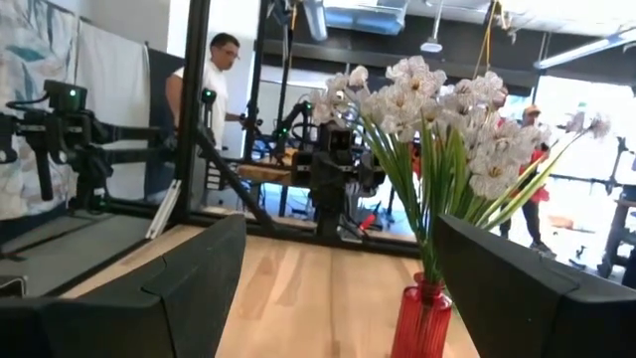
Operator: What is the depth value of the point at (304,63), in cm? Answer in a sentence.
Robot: The estimated depth of the point at (304,63) from the camera is 437.4 cm.
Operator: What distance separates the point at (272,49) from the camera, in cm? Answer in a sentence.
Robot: Looking through the camera, the point at (272,49) is about 361.5 cm away.
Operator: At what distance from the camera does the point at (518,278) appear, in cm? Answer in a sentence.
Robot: The distance between the lens and the point at (518,278) is 7.0 cm.
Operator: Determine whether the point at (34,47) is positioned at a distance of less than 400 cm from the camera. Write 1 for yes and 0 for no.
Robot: 1
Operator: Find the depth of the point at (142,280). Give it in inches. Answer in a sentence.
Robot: Looking through the camera, the point at (142,280) is about 2.4 in away.
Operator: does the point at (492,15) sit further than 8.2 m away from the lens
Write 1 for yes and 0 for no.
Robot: 0
